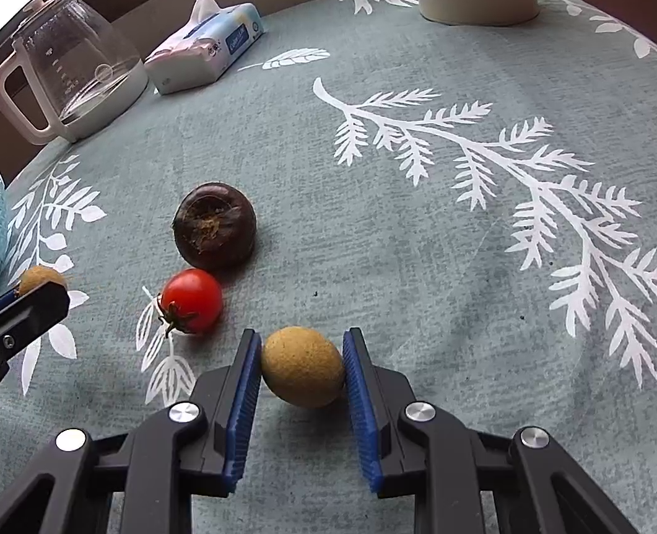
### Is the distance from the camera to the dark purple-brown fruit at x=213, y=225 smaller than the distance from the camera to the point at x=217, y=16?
Yes.

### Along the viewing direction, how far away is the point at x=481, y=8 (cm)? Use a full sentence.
From where the picture was taken, the point at x=481, y=8 is about 25.6 centimeters away.

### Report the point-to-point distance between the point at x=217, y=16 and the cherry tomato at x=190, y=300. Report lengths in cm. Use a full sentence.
The distance from the point at x=217, y=16 to the cherry tomato at x=190, y=300 is 37.0 centimeters.

